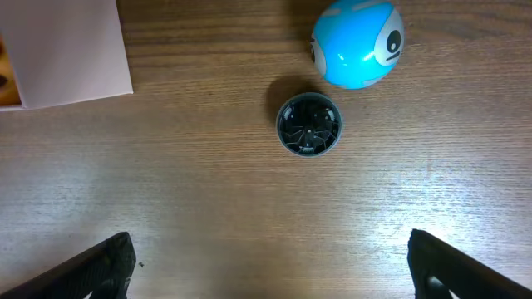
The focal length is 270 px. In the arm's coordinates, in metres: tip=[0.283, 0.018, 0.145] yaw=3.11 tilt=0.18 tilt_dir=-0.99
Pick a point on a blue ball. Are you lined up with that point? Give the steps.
Blue ball: at (357, 41)
Where the gripper would land: (281, 146)
Error right in the picture: about 0.047 m
Error up in the picture: about 0.077 m
Picture right, in the arm's axes = (cos(yaw), sin(yaw)) = (cos(3.11), sin(3.11)) = (-1.000, 0.032)
Picture up, in the arm's axes = (-sin(yaw), cos(yaw)) = (-0.032, -1.000)
Move = error right * picture right + error up * picture up = 0.047 * (-1.000, 0.032) + 0.077 * (-0.032, -1.000) = (-0.049, -0.075) m
New position = tip + move = (0.283, 0.018) + (-0.049, -0.075) = (0.234, -0.057) m
Length of the move = sqrt((-0.049)^2 + (-0.075)^2) = 0.090 m
Lined up (within 0.02 m)? 0.090 >= 0.02, so no
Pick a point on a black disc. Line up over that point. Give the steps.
Black disc: at (309, 117)
Where the gripper would land: (281, 146)
Error right in the picture: about 0.022 m
Error up in the picture: about 0.025 m
Picture right, in the arm's axes = (cos(yaw), sin(yaw)) = (cos(3.11), sin(3.11)) = (-1.000, 0.032)
Picture up, in the arm's axes = (-sin(yaw), cos(yaw)) = (-0.032, -1.000)
Move = error right * picture right + error up * picture up = 0.022 * (-1.000, 0.032) + 0.025 * (-0.032, -1.000) = (-0.023, -0.024) m
New position = tip + move = (0.283, 0.018) + (-0.023, -0.024) = (0.260, -0.006) m
Length of the move = sqrt((-0.023)^2 + (-0.024)^2) = 0.033 m
Lined up before moving (within 0.02 m)? 0.033 >= 0.02, so no
